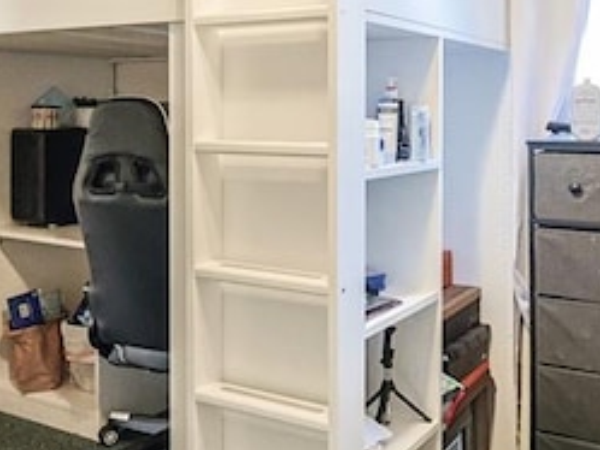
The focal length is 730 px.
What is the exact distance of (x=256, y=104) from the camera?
187 centimetres

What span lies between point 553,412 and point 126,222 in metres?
1.48

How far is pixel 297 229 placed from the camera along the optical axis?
1860 millimetres

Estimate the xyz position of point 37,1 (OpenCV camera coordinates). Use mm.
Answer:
(-788, -691, 2297)

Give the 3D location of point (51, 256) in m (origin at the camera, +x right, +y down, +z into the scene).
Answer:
(-1.11, 0.12, 3.57)

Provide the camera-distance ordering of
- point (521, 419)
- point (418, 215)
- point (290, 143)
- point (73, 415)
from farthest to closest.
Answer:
point (73, 415)
point (521, 419)
point (418, 215)
point (290, 143)

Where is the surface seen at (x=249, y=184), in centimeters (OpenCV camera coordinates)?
(-12, -11, 193)

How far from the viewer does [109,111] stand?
95.9 inches

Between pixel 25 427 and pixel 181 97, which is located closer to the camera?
pixel 181 97

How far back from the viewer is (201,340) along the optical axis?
6.45ft

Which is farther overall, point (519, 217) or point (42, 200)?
point (42, 200)

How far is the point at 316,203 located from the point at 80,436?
6.11 feet

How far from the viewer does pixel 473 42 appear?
85.4 inches

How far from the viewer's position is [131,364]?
2.62 m

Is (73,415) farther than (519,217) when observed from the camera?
Yes

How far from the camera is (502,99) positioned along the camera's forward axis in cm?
249

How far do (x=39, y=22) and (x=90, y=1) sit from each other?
0.23 m

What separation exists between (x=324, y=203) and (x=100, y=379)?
169 centimetres

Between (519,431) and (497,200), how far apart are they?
2.64ft

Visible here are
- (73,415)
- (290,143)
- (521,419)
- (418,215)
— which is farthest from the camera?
(73,415)

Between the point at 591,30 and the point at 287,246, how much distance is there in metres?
1.39

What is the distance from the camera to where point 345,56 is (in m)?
1.62

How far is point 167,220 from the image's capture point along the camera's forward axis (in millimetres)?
2358
